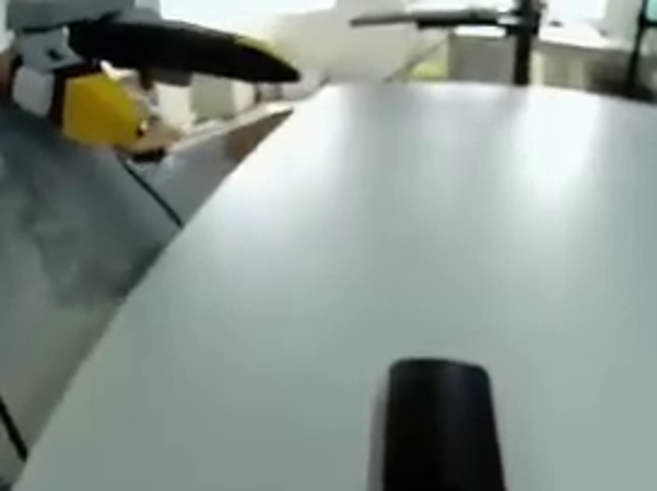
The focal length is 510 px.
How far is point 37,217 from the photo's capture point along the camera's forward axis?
0.828 feet

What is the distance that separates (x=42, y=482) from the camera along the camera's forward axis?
170mm

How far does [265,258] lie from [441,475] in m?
0.187

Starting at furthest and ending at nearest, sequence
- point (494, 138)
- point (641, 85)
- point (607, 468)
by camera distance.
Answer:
1. point (641, 85)
2. point (494, 138)
3. point (607, 468)

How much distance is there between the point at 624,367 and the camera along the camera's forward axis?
7.11 inches

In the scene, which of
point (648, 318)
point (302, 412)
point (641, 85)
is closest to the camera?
point (302, 412)

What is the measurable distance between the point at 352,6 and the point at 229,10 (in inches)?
39.88

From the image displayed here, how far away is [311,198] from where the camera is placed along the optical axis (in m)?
0.360

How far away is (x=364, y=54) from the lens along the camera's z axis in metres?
4.067

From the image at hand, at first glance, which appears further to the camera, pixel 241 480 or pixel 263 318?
pixel 263 318

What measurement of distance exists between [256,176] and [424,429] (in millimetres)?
311

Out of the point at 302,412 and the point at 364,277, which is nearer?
the point at 302,412

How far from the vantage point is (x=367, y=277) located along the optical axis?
25.9 cm

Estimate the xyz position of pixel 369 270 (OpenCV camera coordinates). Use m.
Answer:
(0.021, 0.013, 0.264)

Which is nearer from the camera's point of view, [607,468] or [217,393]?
[607,468]

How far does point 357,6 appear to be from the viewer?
12.833ft

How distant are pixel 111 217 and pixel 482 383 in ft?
0.796

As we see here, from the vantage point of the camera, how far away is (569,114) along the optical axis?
0.557m

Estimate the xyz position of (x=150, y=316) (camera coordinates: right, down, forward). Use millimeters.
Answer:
(-94, 31, 257)

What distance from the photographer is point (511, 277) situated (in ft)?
0.807

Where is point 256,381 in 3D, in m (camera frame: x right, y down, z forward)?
(-0.030, 0.053, 0.202)

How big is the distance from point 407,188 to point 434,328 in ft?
0.525
